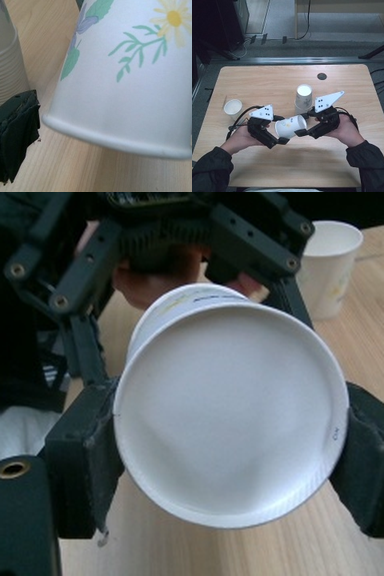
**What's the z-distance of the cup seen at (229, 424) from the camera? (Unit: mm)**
81 millimeters

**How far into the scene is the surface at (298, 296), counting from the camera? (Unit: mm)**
159 millimeters

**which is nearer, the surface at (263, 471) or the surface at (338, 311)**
The surface at (263, 471)

